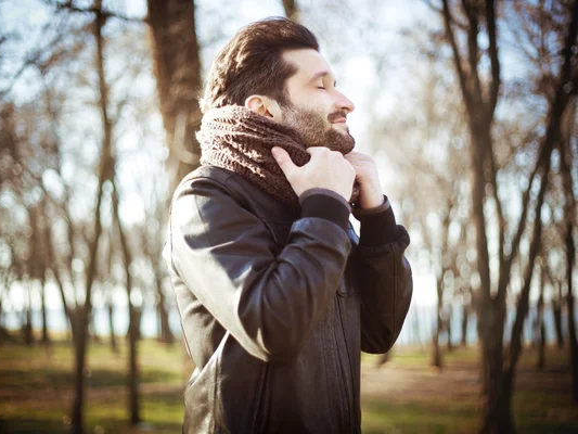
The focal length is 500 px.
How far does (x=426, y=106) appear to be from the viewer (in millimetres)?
21060

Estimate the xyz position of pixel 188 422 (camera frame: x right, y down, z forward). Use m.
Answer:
(-0.34, 0.68, 1.67)

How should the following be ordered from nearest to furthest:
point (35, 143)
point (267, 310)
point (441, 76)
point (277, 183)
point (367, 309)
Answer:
1. point (267, 310)
2. point (277, 183)
3. point (367, 309)
4. point (441, 76)
5. point (35, 143)

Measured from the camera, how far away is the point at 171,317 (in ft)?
142

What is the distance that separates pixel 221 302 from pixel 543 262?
80.6ft

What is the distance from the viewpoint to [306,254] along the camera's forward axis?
1405 millimetres

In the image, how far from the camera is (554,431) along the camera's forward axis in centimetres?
1174

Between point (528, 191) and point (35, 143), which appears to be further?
point (35, 143)

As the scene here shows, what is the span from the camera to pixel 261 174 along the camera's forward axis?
65.0 inches

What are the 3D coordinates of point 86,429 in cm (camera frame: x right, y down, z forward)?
(-491, 514, 1210)

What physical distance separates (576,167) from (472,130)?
31.2 feet

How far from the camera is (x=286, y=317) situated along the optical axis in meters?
1.33

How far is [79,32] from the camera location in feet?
25.6

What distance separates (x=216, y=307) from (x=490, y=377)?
740 cm

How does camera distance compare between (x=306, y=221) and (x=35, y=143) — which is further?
(x=35, y=143)

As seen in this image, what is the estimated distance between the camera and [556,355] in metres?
26.3

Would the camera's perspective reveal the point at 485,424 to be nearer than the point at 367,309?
No

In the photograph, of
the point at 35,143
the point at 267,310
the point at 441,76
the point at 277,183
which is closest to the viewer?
the point at 267,310

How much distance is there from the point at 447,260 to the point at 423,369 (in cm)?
532

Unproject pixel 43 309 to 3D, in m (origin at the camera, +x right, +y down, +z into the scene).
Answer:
(-14.47, 5.47, 29.44)

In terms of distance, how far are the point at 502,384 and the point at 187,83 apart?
6.41 meters

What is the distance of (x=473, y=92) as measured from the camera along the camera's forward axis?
793 centimetres

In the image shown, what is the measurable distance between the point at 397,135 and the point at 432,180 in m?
4.09
